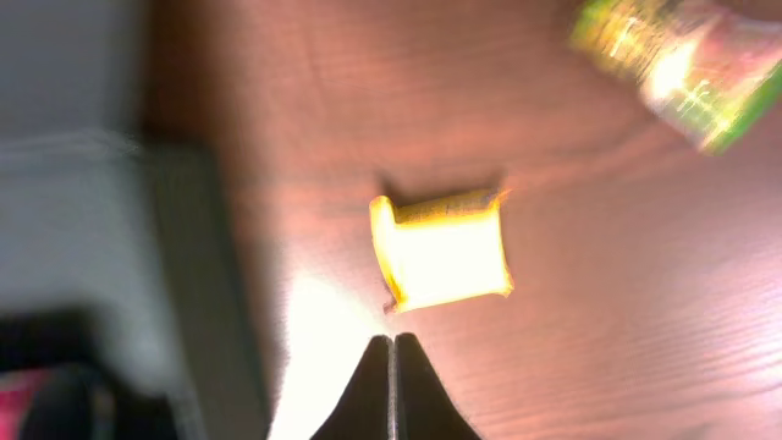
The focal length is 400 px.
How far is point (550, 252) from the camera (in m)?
0.230
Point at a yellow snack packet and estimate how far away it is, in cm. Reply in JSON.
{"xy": [435, 237], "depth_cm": 20.2}
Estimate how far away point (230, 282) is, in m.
0.214
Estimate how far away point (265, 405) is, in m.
0.236
